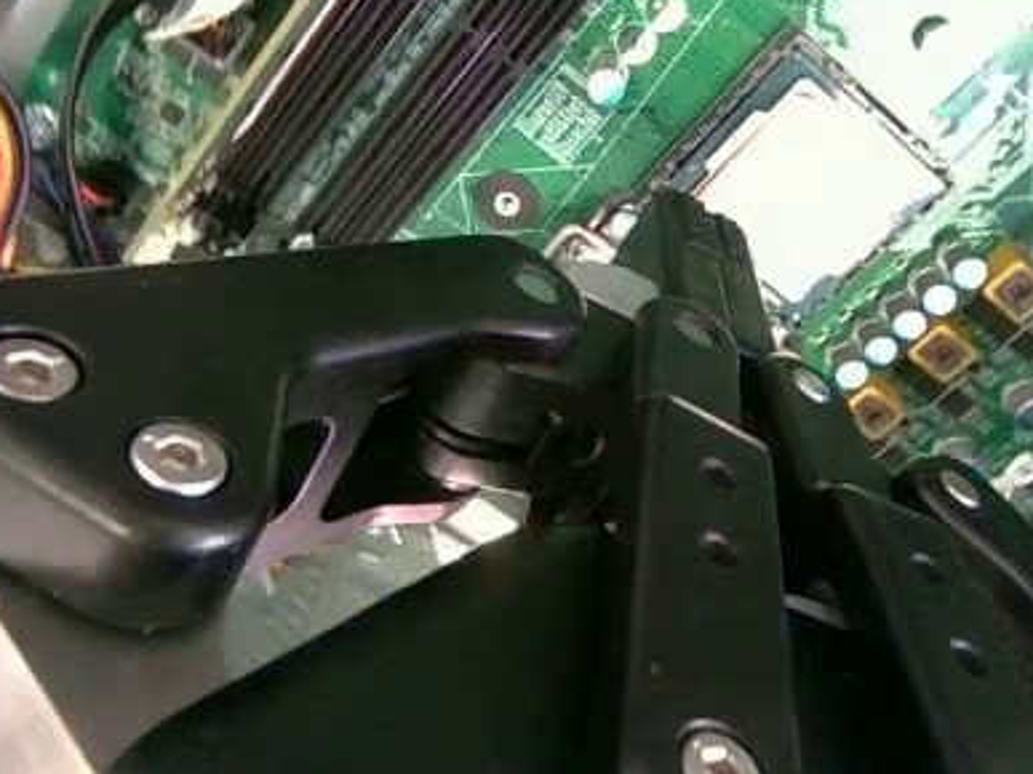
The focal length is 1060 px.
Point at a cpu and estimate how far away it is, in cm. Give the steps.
Position in the image: (820, 188)
Edges: (750, 118), (869, 252)
Size in the image = sqrt((869 - 750)^2 + (252 - 118)^2) = 179 px
Real size ≈ 3.4 cm
Distance from the camera = focal length * real size / size in the image = 1060 * 3.4 / 179 = 20.1 cm
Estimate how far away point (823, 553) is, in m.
0.099
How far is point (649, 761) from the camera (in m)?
0.062
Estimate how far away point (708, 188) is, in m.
0.191
